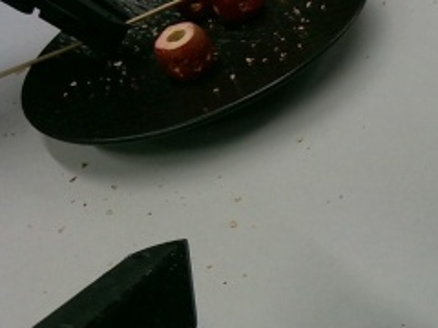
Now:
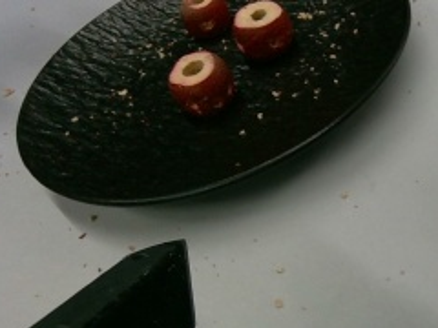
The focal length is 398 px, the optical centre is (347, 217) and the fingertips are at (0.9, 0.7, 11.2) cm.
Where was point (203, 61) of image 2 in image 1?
[185, 30]
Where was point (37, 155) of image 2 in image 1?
[37, 110]
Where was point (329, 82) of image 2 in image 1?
[294, 48]
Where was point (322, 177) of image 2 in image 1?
[283, 127]
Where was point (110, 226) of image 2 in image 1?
[95, 168]
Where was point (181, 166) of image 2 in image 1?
[159, 115]
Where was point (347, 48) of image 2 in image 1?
[314, 22]
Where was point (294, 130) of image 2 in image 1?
[259, 83]
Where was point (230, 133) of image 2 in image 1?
[206, 91]
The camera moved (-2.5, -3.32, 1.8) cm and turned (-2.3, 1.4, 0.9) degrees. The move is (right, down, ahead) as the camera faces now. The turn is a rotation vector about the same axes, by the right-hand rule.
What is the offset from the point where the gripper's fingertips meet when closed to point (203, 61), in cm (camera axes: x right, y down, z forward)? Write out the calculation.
Same point in image 1: (185, 30)
Lens distortion: small
Corrected for the turn = (185, 30) rotated by (2.3, -1.4, -0.9) degrees = (167, 11)
Disparity in y = 11 - 61 = -50 px
Pixels from centre = 11 - 217 = -206 px
Depth = (focal length * move down - pixels from centre * move ahead) / disparity = (398 * (-3.32) - (-206) * 1.8) / (-50) = (-1321.36 - (-370.8)) / (-50) = -950.56 / (-50) = 19.0 cm
Right of the camera = (x - centre x) * depth / focal length = (203 - 347) * 19.0 / 398 = -6.9 cm
Down from the camera = (y - centre y) * depth / focal length = (61 - 217) * 19.0 / 398 = -7.4 cm
Offset = (right, down, depth) - fingertips = (-6.9, -7.4, 19.0) - (0.9, 0.7, 11.2) = (-7.8, -8.1, 7.8) cm
If I closed now, would that point be between the fingertips? no
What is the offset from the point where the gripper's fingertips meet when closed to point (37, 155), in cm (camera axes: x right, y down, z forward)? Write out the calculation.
Same point in image 1: (37, 110)
Lens distortion: small
Corrected for the turn = (37, 110) rotated by (2.3, -1.4, -0.9) degrees = (15, 95)
Disparity in y = 95 - 155 = -60 px
Pixels from centre = 95 - 217 = -122 px
Depth = (focal length * move down - pixels from centre * move ahead) / disparity = (398 * (-3.32) - (-122) * 1.8) / (-60) = (-1321.36 - (-219.6)) / (-60) = -1101.76 / (-60) = 18.4 cm
Right of the camera ≈ -14.5 cm
Down from the camera ≈ -2.9 cm
Offset = (right, down, depth) - fingertips = (-14.5, -2.9, 18.4) - (0.9, 0.7, 11.2) = (-15.4, -3.6, 7.2) cm
If I closed now, would that point be between the fingertips? no
